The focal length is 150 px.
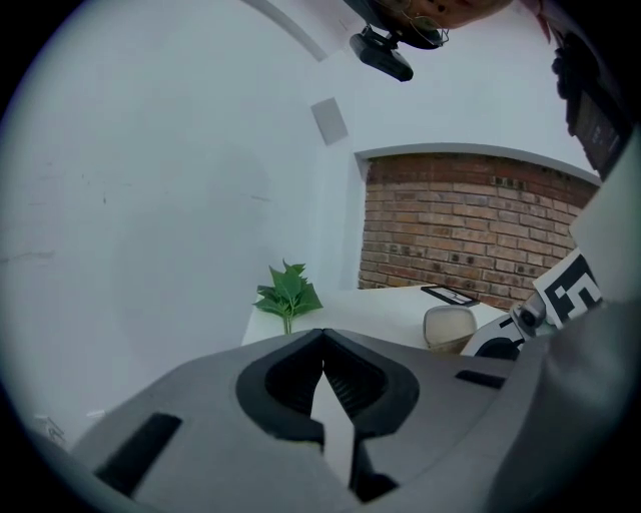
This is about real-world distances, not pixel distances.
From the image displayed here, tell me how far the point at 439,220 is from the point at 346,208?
0.489 m

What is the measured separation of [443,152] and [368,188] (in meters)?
0.480

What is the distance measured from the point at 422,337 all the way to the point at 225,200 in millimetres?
644

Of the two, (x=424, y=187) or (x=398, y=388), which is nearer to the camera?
(x=398, y=388)

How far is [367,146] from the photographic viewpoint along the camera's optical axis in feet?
2.241

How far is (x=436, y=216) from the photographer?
2.155 feet

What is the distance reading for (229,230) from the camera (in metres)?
0.443

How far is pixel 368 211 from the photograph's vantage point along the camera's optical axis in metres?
0.873

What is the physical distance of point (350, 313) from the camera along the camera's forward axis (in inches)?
14.83

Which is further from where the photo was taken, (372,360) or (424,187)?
(424,187)

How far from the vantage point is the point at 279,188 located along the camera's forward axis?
0.579m

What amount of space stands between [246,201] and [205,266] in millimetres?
251

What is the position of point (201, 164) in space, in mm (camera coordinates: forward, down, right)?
(330, -262, -346)

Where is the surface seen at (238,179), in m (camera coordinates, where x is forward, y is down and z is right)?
(0.435, -0.251, -0.274)

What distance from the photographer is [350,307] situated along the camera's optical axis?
0.412m

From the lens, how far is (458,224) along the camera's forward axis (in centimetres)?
59.4

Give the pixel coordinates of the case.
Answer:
[449,327]

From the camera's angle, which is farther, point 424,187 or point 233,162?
point 424,187
